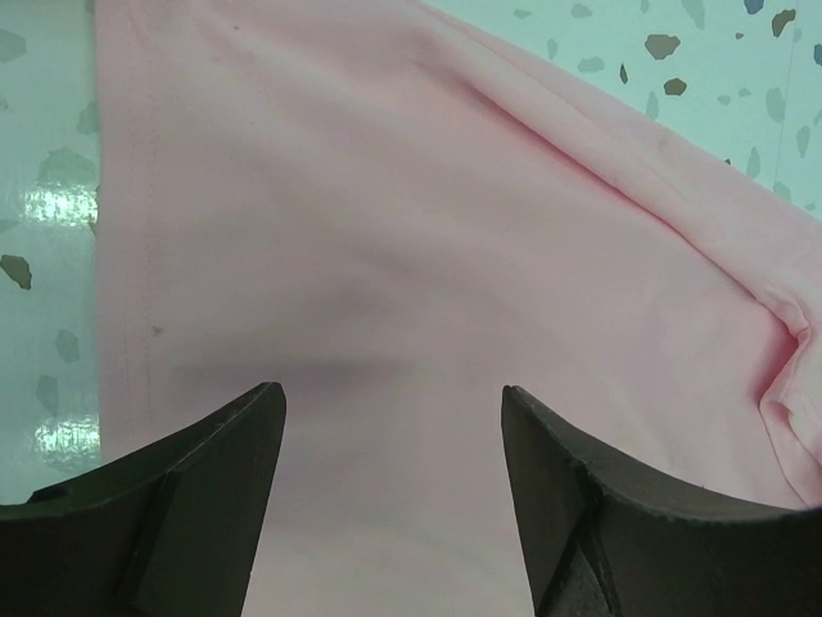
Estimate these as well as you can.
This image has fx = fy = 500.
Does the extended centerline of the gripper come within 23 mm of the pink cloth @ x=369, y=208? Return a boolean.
True
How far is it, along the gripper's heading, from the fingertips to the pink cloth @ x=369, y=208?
Around 8.5 cm forward.
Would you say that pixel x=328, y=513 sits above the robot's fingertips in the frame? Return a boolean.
False.
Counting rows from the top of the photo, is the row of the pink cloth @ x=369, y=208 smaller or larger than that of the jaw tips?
The row number is smaller for the pink cloth @ x=369, y=208.
